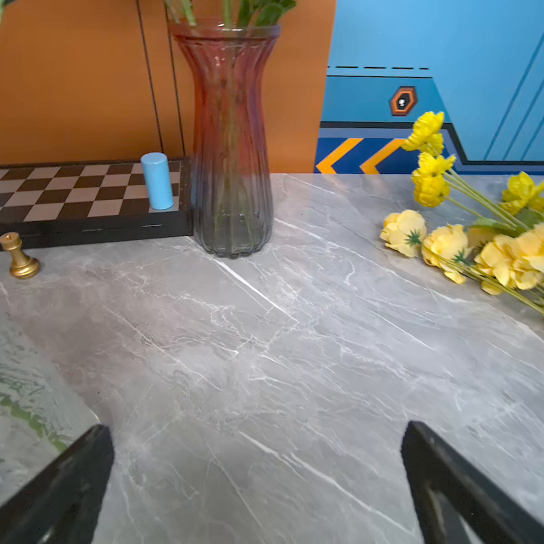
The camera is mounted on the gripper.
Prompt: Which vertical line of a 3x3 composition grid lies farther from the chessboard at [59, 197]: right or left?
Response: Right.

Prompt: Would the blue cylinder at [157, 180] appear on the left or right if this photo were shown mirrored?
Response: Right.

